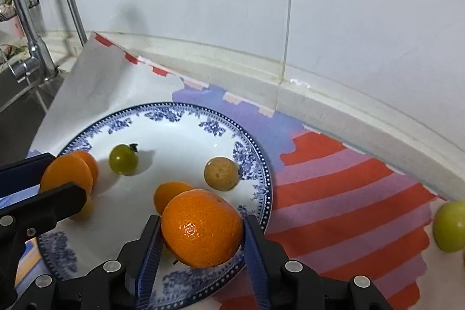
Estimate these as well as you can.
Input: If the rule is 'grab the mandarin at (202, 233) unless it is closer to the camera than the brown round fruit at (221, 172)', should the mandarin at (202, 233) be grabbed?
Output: No
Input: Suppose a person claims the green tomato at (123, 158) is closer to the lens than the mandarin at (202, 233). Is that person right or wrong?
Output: Wrong
